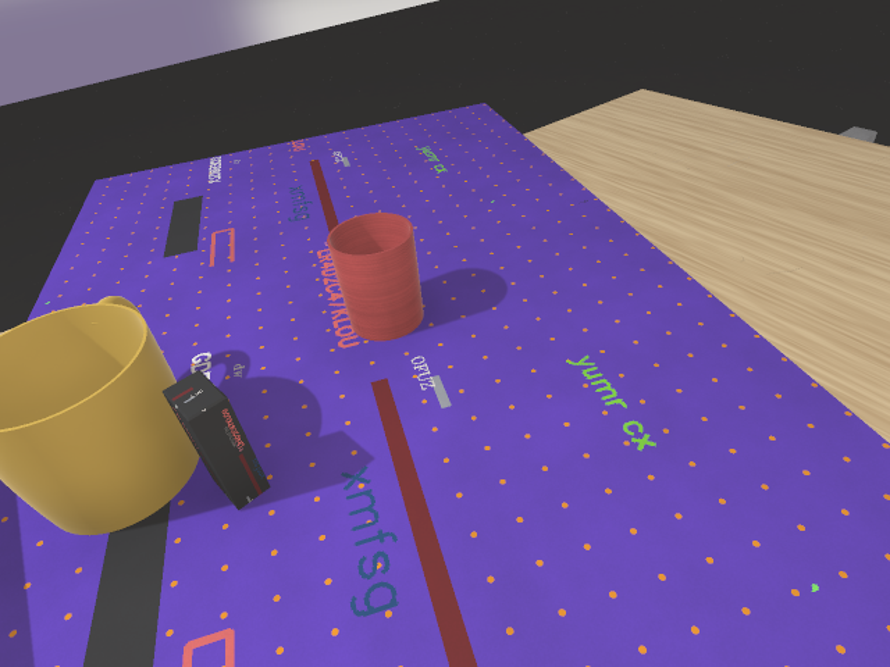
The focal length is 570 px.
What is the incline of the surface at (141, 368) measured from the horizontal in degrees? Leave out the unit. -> 90
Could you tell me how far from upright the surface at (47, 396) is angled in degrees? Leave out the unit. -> 3
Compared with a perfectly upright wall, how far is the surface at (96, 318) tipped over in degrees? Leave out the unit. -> 0
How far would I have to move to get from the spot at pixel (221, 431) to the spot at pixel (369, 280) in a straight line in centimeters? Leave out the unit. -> 10.8
